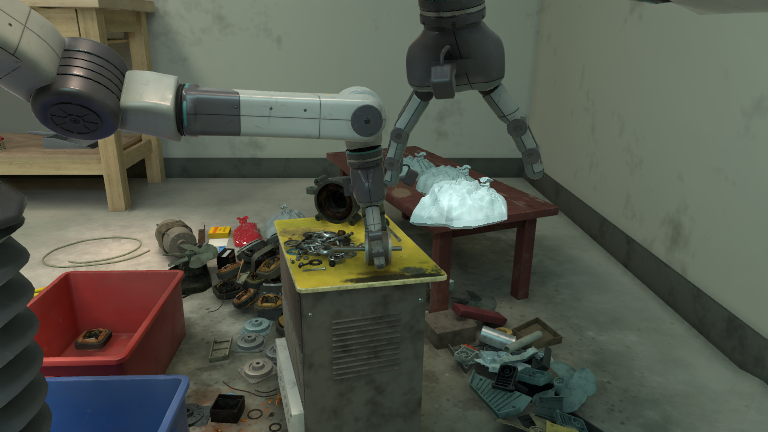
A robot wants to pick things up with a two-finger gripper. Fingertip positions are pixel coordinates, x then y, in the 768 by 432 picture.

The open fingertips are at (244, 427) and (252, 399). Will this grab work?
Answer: No

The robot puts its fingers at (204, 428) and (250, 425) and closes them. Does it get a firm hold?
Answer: No

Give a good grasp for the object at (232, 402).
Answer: [[207, 412], [251, 407]]

